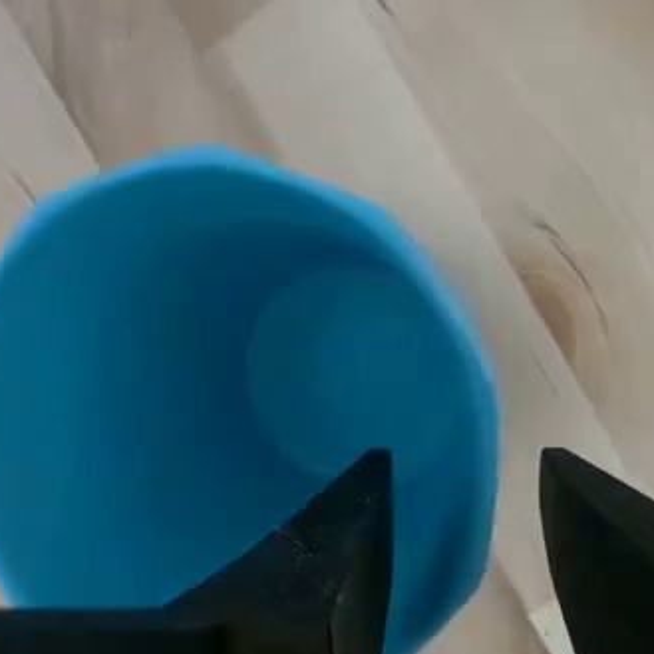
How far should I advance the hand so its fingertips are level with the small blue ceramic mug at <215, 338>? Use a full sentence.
Along where the gripper points, the separation between its tips and the small blue ceramic mug at <215, 338> is 6.4 centimeters.

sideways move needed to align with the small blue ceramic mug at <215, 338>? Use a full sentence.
The lateral move that lines the hand up with the small blue ceramic mug at <215, 338> is 6.2 centimeters left.

